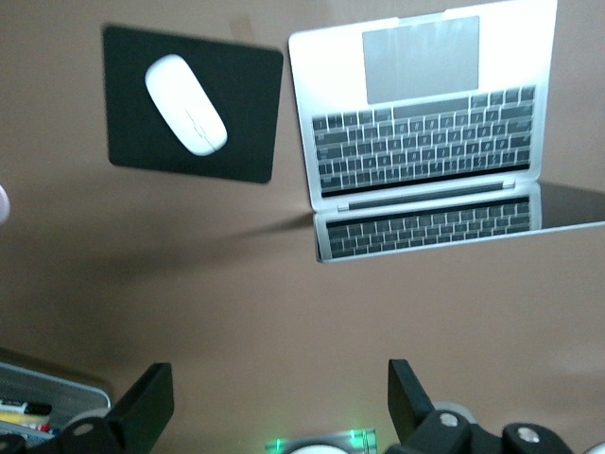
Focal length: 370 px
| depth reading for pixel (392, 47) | 41.9 cm. |
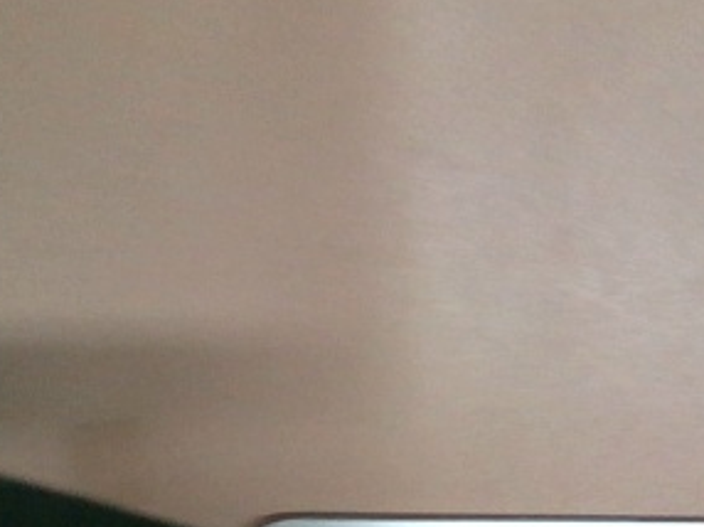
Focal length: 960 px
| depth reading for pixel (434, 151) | 32.0 cm. |
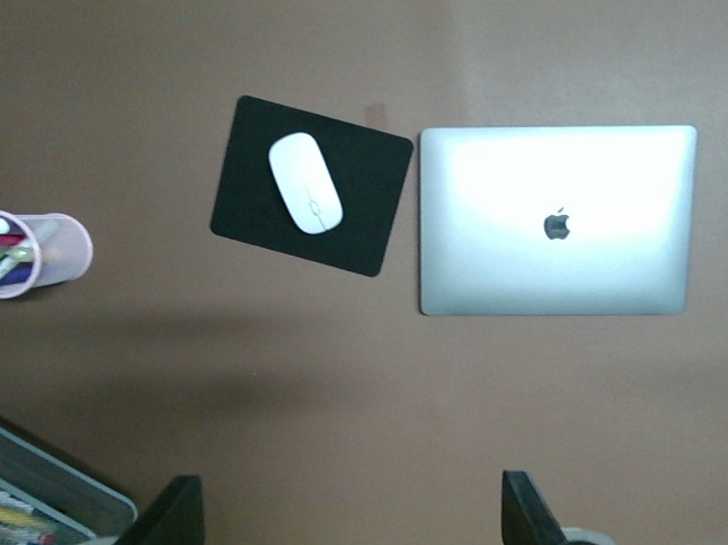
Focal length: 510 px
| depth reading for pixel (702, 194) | 55.5 cm. |
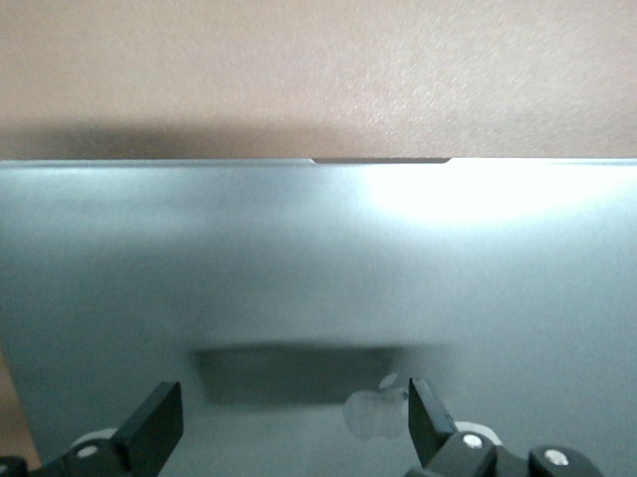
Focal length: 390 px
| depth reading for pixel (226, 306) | 16.5 cm. |
